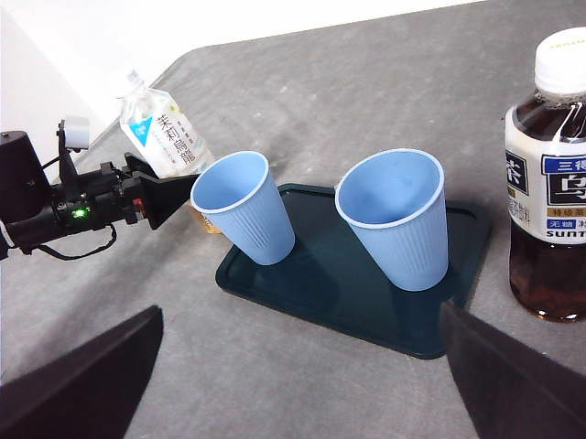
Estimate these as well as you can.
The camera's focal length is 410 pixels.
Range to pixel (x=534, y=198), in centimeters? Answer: 23 centimeters
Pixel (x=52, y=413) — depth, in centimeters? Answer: 8 centimeters
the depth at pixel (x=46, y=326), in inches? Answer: 21 inches
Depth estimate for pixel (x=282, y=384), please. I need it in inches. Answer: 14 inches
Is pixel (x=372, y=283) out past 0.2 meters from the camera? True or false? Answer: true
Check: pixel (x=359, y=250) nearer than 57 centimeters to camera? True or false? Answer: true
